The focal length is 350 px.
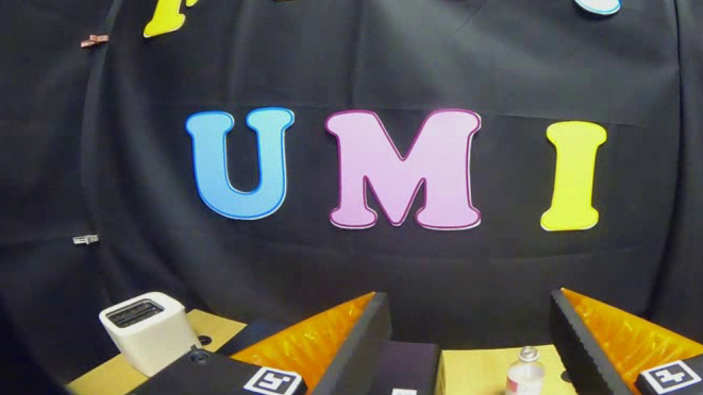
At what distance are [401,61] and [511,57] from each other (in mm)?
269

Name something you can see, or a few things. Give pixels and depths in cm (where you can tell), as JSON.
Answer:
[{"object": "white boxy appliance", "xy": [148, 330]}, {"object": "white cap", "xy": [530, 355], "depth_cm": 44.5}]

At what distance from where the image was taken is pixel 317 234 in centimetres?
89.1

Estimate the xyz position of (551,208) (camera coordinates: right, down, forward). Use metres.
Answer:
(0.480, 0.042, 0.749)

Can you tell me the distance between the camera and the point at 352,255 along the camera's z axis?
0.880 metres

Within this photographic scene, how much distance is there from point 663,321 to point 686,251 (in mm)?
283

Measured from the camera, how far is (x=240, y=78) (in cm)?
86.6

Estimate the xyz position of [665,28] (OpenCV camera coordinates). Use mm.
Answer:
(862, -560, 575)

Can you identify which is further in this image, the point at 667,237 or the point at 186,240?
the point at 186,240

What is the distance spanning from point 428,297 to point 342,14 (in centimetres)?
86.0

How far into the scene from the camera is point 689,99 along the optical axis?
0.575 metres

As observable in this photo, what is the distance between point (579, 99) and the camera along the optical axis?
2.257 feet

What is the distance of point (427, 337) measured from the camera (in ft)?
2.893

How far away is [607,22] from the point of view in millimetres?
627

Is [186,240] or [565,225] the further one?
[186,240]

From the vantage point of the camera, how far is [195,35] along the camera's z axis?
0.884 metres

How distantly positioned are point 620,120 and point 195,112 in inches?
46.12
